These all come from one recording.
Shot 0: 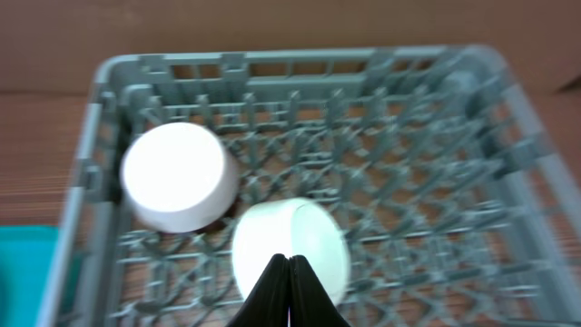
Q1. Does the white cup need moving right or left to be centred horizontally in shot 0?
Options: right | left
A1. right

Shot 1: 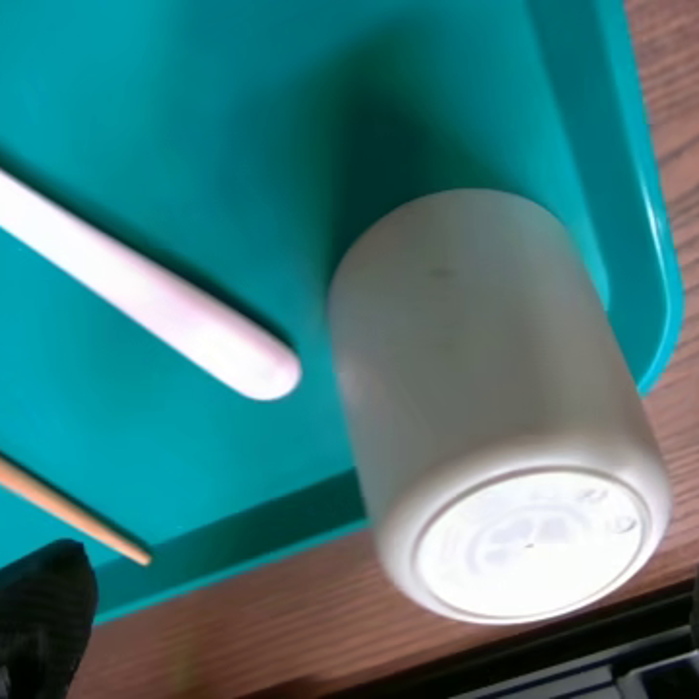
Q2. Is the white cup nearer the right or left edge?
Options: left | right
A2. right

